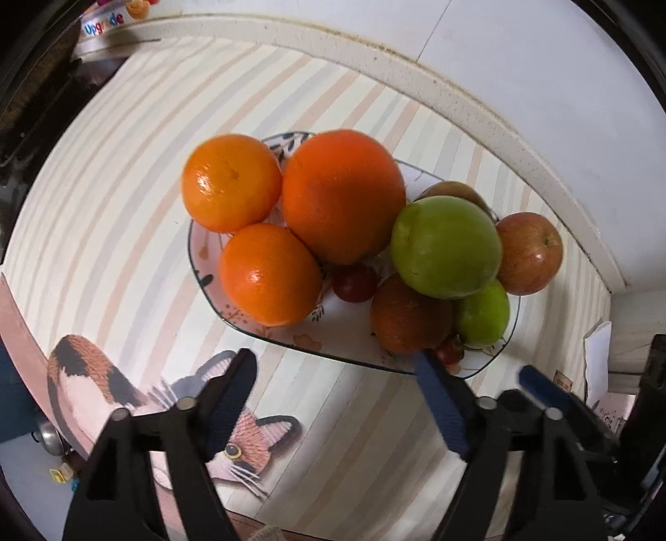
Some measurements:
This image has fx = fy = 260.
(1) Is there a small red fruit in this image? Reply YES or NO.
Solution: YES
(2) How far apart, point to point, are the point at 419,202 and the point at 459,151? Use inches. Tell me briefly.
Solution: It comes to 7.6 in.
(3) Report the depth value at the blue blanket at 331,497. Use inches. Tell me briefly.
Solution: I don't see the blue blanket anywhere in the frame.
